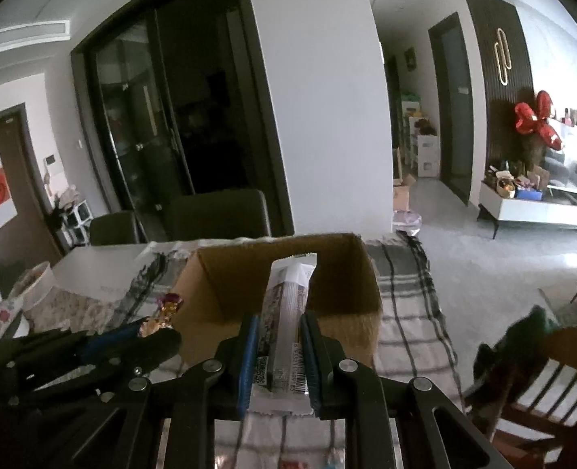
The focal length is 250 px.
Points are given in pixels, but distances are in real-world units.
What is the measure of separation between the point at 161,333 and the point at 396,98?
417.0 centimetres

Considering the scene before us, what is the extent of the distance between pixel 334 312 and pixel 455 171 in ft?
9.953

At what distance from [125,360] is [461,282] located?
1707 mm

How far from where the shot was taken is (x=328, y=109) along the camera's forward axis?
1.134m

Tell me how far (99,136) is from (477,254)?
3082mm

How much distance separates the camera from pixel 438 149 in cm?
275.2

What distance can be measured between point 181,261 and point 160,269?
6.4cm

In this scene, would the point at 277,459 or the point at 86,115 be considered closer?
the point at 277,459

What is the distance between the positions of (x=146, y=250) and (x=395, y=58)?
14.368 ft

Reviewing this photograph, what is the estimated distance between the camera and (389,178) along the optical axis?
1.258 meters

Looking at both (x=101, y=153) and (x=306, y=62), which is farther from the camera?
(x=101, y=153)

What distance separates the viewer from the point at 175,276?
1.851ft

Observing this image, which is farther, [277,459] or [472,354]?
[472,354]

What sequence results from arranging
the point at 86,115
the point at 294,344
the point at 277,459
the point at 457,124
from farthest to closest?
1. the point at 457,124
2. the point at 86,115
3. the point at 277,459
4. the point at 294,344

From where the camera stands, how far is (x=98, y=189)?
162.7cm

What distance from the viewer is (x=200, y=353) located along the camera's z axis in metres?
0.235

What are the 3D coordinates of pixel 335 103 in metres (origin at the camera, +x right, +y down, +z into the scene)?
(0.239, -0.655, 1.113)

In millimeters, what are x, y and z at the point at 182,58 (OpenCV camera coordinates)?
(-666, -1155, 1210)

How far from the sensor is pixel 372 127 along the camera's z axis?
44.91 inches

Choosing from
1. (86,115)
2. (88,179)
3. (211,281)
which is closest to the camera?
(211,281)

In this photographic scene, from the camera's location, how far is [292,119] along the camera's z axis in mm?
1189

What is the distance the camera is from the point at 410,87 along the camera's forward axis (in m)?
3.118

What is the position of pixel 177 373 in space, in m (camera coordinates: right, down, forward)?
(-0.174, 0.216, 0.319)
